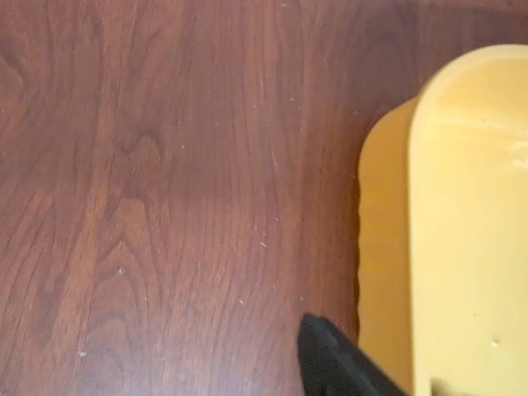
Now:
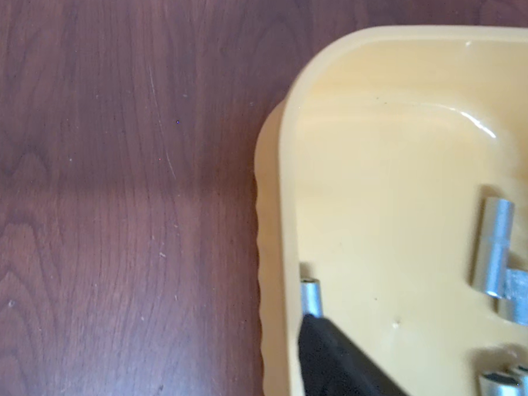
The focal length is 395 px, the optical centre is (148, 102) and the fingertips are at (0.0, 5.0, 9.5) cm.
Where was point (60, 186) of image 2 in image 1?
[172, 169]
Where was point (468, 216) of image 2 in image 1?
out of view
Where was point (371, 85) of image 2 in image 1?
[486, 105]
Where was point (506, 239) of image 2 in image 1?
out of view
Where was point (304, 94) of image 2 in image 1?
[430, 103]
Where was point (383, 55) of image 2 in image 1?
[507, 74]
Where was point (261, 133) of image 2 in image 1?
[367, 141]
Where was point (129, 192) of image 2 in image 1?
[235, 183]
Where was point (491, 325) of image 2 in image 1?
out of view
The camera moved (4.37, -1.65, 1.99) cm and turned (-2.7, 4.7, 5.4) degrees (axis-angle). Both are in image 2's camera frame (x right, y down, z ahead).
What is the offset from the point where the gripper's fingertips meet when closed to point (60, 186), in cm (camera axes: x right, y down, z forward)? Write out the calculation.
Same point in image 1: (172, 169)
Lens distortion: small
Without the rotation = (172, 169) rotated by (2.7, -4.7, -5.4) degrees = (145, 149)
Disparity in x = 145 - 60 = 85 px
Pixels from centre = 145 - 148 = -3 px
Depth = (focal length × move right - pixels from centre × move ahead) / disparity = (395 × 4.37 - (-3) × 1.99) / 85 = (1726.15 - (-5.97)) / 85 = 1732.12 / 85 = 20.4 cm
Right of the camera ≈ -4.6 cm
Down from the camera ≈ 4.1 cm
Offset = (right, down, depth) - fingertips = (-4.6, 4.1, 20.4) - (0.0, 5.0, 9.5) = (-4.6, -0.9, 10.9) cm
If I closed now, would that point be between the fingertips? no
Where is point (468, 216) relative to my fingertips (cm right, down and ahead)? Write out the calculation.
Same point in image 1: out of view, so can't triangulate
Depth ≈ 21.3 cm
Right of the camera ≈ 17.3 cm
Down from the camera ≈ 5.8 cm
Offset = (right, down, depth) - fingertips = (17.3, 5.8, 21.3) - (0.0, 5.0, 9.5) = (17.3, 0.8, 11.8) cm
If I closed now, would that point be between the fingertips? no
